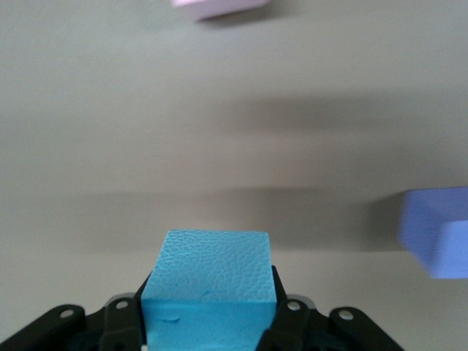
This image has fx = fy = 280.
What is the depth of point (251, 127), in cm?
26.0
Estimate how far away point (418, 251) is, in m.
0.264
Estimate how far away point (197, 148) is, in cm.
27.0
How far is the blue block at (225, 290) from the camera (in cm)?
12.5
